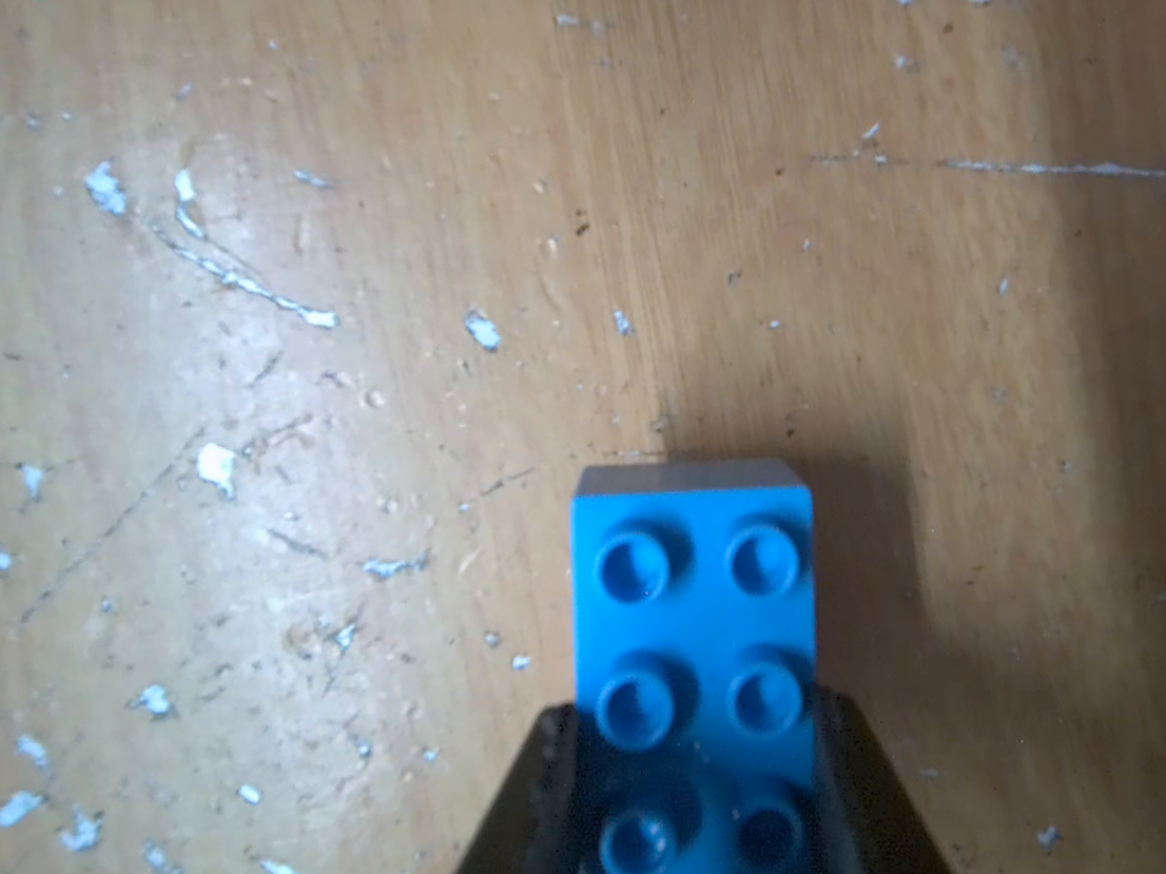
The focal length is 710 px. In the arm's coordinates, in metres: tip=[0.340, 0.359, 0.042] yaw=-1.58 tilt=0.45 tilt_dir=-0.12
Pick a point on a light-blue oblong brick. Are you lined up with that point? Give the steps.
Light-blue oblong brick: at (694, 590)
Spot straight below the gripper: (676, 744)
Error right in the picture ~ 0.002 m
Error up in the picture ~ 0.023 m
Picture right, in the arm's axes = (cos(yaw), sin(yaw)) = (cos(-1.58), sin(-1.58)) = (-0.009, -1.000)
Picture up, in the arm's axes = (-sin(yaw), cos(yaw)) = (1.000, -0.009)
Move = error right * picture right + error up * picture up = 0.002 * (-0.009, -1.000) + 0.023 * (1.000, -0.009) = (0.023, -0.002) m
Target = tip + move = (0.340, 0.359) + (0.023, -0.002) = (0.363, 0.357) m
Distance to move = sqrt(0.023**2 + (-0.002)**2) = 0.023 m
Lined up (within 0.02 m)? 0.023 >= 0.02, so no
